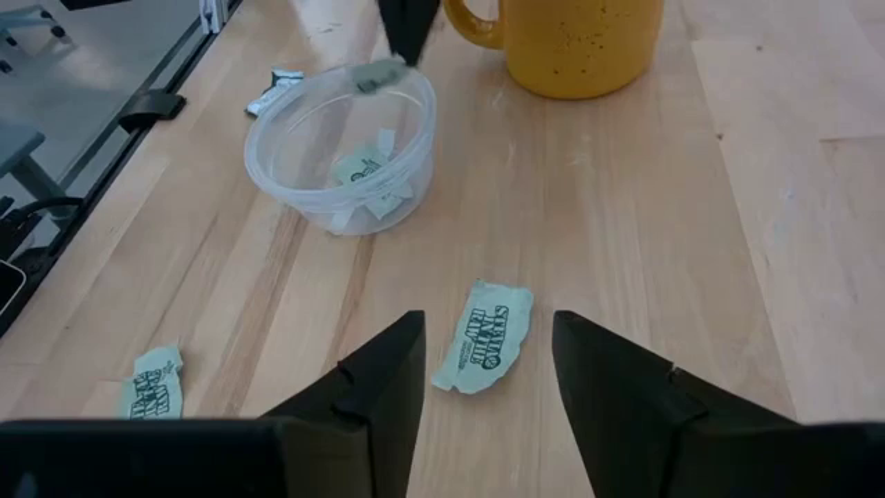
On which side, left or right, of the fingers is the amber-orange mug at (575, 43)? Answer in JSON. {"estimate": "right"}
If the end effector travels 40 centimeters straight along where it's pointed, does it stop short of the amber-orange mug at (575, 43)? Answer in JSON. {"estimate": false}
